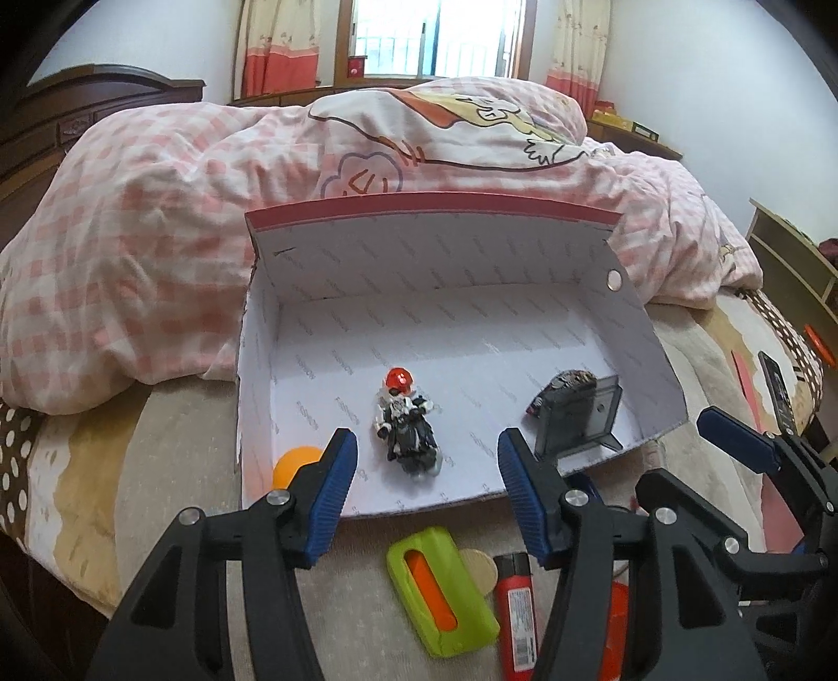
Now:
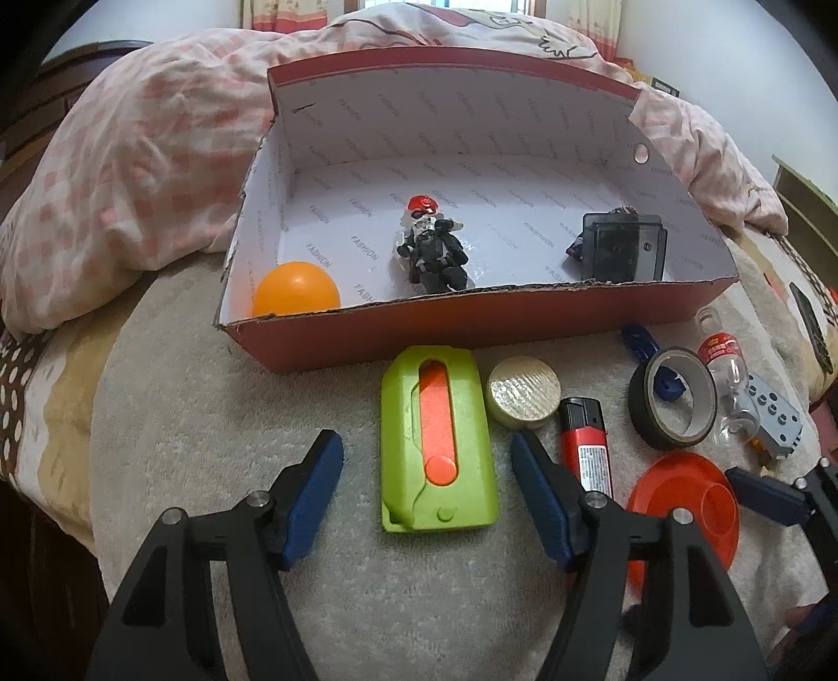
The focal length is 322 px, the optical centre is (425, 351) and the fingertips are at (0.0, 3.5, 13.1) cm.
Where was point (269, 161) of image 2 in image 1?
[255, 318]
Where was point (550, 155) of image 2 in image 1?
[524, 281]
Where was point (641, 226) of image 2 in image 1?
[598, 392]
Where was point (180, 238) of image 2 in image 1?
[173, 362]
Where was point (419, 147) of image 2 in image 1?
[396, 284]
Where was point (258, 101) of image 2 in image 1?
[238, 228]
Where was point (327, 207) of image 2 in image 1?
[311, 358]
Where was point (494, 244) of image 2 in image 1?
[462, 407]
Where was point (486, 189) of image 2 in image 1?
[459, 337]
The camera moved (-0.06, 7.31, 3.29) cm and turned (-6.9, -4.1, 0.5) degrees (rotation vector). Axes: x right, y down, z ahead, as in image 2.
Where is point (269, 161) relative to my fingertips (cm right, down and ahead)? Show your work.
Match in image 1: (255, 318)
Lens distortion: too large to triangulate
Depth ~ 15.1 cm
Right of the camera ~ -9.4 cm
Down from the camera ~ -11.4 cm
Offset = (right, down, depth) - fingertips = (-9.4, -11.4, 15.1) - (0.0, 3.5, 13.1) = (-9.4, -14.9, 2.0) cm
Between the fingers? no
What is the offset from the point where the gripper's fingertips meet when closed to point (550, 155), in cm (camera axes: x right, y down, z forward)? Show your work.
Match in image 1: (524, 281)
Lens distortion: too large to triangulate
Depth ~ 22.3 cm
Right of the camera ~ 10.7 cm
Down from the camera ~ -16.7 cm
Offset = (right, down, depth) - fingertips = (10.7, -16.7, 22.3) - (0.0, 3.5, 13.1) = (10.7, -20.2, 9.2) cm
Between the fingers? no
